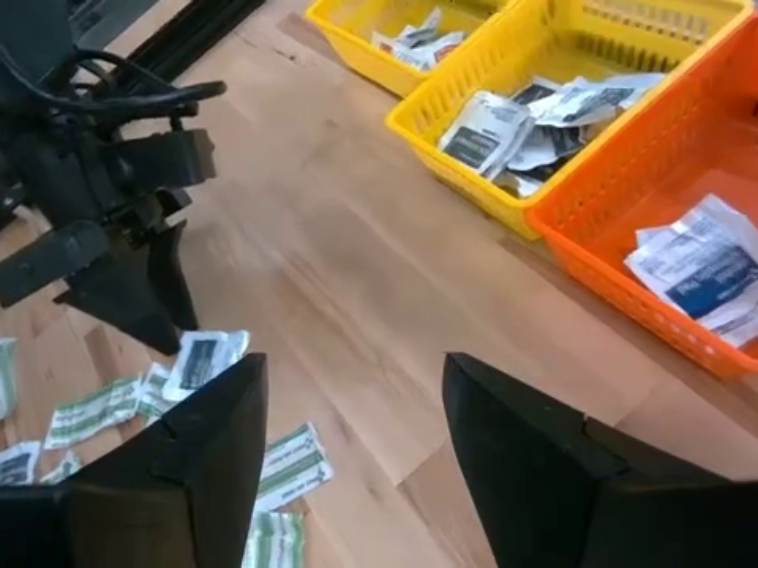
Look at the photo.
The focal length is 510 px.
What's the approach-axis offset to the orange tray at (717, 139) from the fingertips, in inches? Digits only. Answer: 7.5
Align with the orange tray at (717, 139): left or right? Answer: right
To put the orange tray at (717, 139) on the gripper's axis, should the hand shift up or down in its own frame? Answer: up
